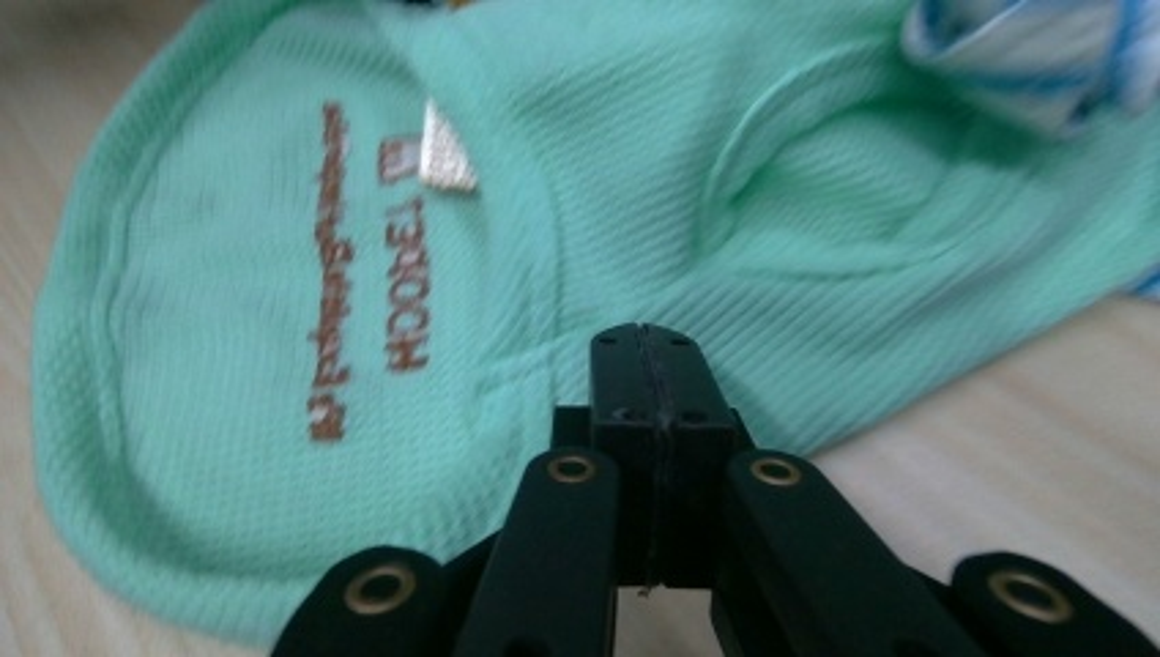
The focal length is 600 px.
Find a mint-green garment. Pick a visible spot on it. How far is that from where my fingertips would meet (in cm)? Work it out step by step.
Where the fingertips would meet: pixel (626, 362), depth ≈ 11.2 cm
Mint-green garment: pixel (321, 321), depth ≈ 12.5 cm
Forward = object depth - fingertip depth = 12.5 - 11.2 = 1.3 cm
Right of the fingertips ≈ -6.3 cm
Down from the fingertips ≈ -0.8 cm
Total distance = √(forward² + right² + down²) = √(1.3² + (-6.3)² + (-0.8)²) = 6.5 cm
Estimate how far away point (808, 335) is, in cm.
10.1
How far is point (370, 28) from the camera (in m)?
0.167
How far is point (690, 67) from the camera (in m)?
0.117
